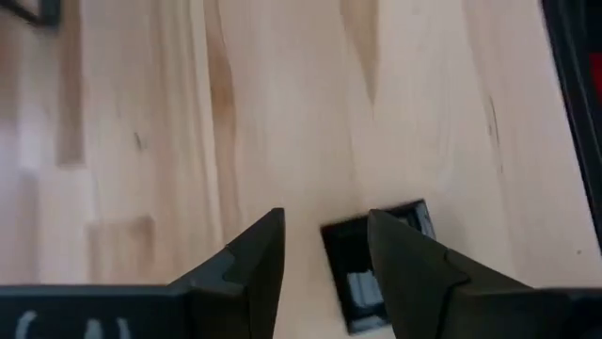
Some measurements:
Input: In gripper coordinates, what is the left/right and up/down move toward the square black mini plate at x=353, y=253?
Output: Right 0.8 inches, then down 2.2 inches
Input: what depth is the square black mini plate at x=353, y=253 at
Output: 7.4 inches
